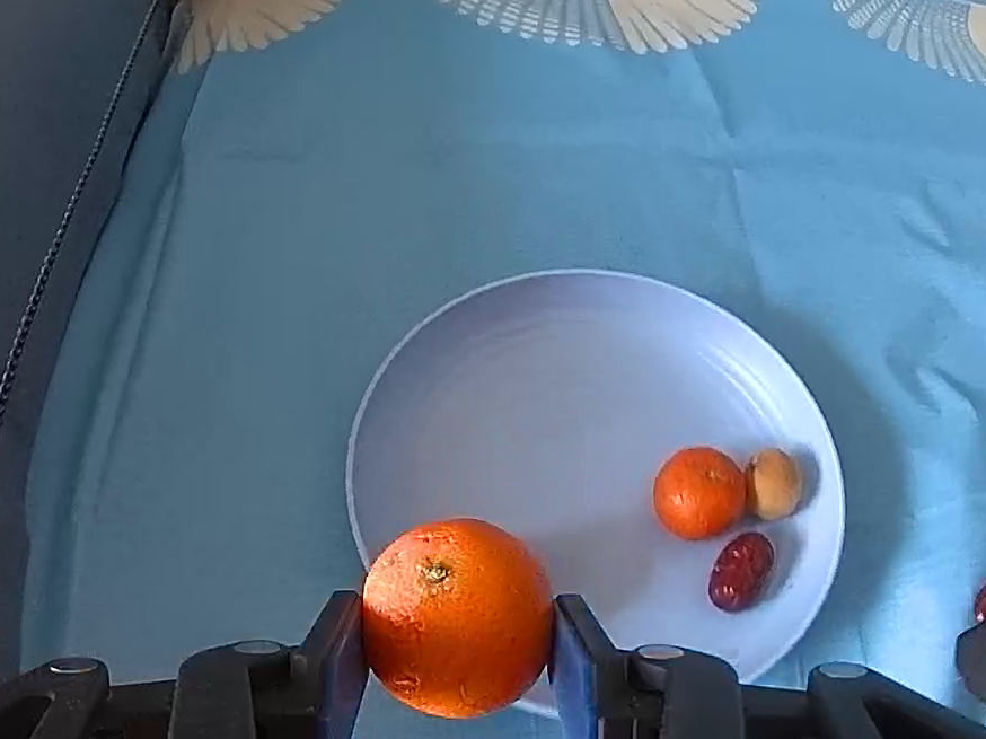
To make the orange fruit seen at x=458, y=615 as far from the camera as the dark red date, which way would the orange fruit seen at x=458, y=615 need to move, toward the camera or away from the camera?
away from the camera
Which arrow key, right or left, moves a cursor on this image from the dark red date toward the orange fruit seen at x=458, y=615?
left
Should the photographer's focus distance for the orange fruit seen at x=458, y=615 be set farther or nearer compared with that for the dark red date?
nearer
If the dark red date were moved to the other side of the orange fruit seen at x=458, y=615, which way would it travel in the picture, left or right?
left
